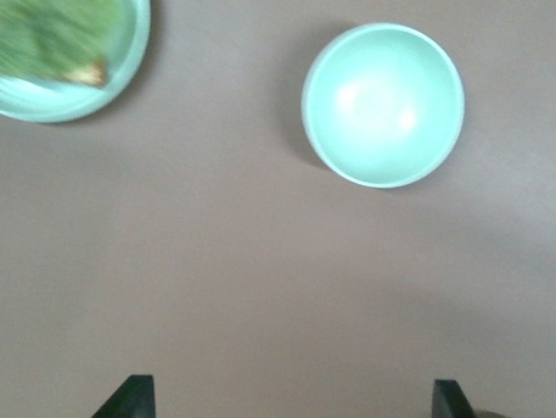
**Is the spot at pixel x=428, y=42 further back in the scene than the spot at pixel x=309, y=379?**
No.

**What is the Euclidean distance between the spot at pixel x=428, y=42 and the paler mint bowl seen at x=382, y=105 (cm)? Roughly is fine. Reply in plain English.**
About 7 centimetres.

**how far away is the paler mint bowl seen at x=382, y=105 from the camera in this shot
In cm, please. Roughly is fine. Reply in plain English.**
Somewhere near 44 centimetres.

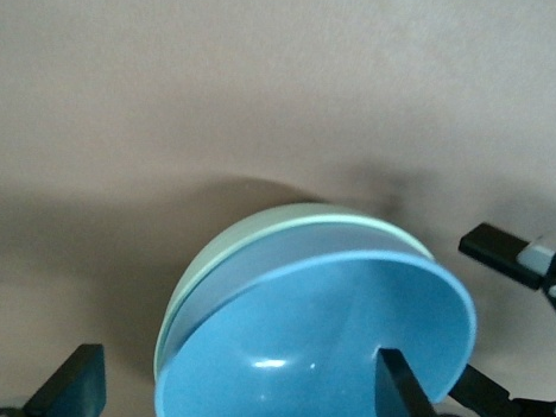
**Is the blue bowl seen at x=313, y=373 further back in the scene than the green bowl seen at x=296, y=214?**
Yes.

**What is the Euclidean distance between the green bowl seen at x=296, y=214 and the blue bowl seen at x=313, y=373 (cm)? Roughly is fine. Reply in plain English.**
About 11 centimetres.

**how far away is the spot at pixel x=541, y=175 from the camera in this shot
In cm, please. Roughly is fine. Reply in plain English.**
Somewhere near 26 centimetres.

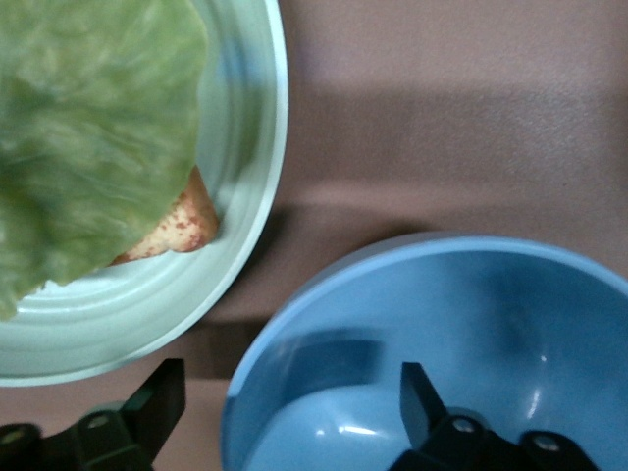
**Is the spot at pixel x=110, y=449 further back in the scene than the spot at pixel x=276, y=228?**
No.

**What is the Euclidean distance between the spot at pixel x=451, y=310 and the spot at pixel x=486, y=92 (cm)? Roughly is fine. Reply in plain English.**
About 8 centimetres.

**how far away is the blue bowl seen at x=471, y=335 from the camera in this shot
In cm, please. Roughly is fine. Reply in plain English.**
Somewhere near 15 centimetres.

